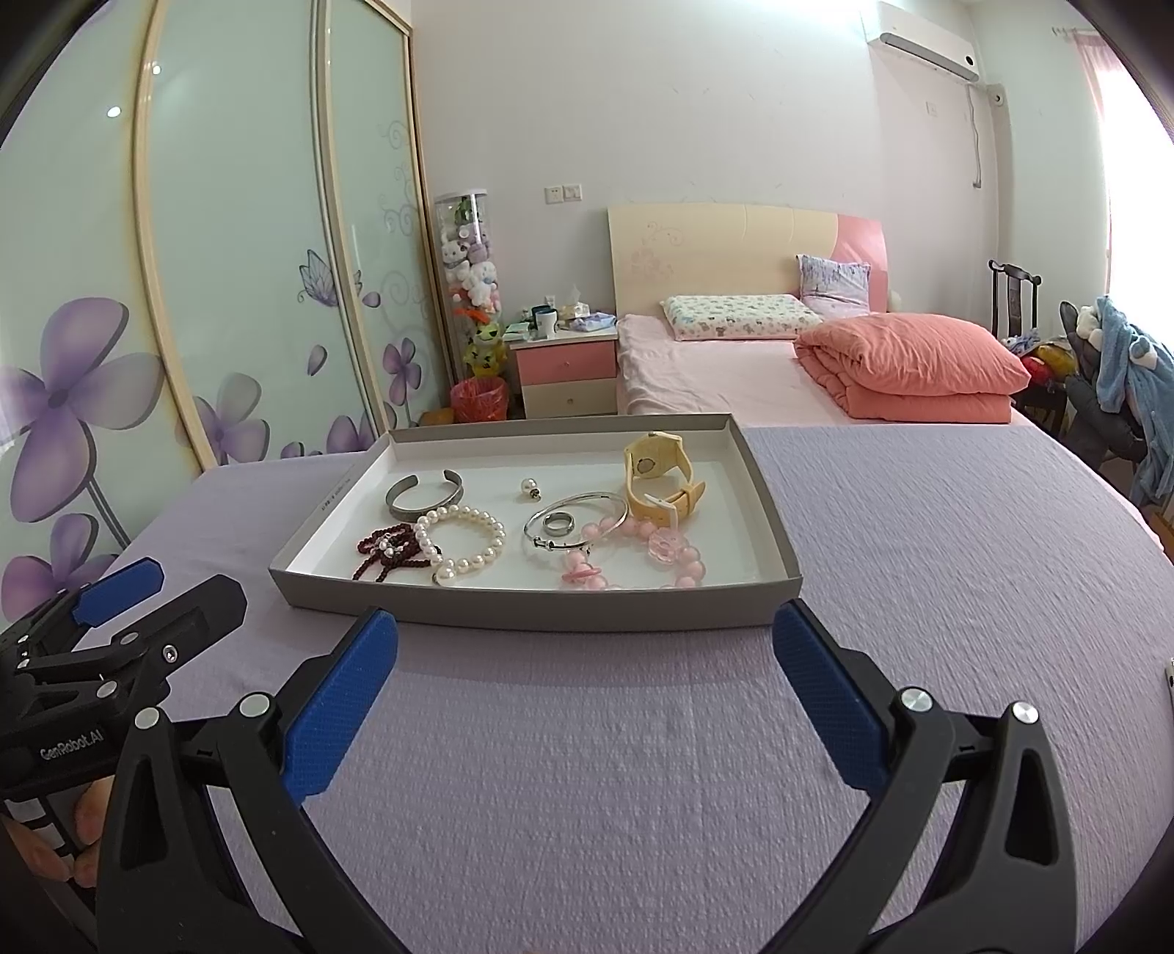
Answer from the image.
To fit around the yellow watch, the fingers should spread 2.1 in.
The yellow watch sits 13.7 in from the camera.
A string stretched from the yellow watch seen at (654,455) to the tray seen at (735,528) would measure 3.4 in.
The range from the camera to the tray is 11.7 in.
